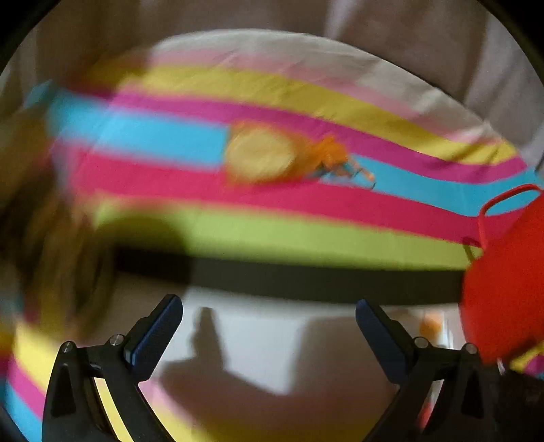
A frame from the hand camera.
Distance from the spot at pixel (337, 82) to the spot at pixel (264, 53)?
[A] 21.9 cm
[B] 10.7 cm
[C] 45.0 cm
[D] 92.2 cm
B
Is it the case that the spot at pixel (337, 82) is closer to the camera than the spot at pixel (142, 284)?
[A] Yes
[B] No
B
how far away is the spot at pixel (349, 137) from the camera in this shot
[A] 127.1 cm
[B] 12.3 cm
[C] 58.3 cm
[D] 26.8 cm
D
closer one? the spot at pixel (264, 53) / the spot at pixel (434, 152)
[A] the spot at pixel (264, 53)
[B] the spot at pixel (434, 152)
A
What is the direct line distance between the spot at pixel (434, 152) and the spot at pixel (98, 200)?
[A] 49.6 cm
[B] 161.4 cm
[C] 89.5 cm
A
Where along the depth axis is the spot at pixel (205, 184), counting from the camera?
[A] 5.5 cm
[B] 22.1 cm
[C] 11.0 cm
B
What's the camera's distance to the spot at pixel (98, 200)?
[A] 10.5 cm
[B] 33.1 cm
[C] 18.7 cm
C
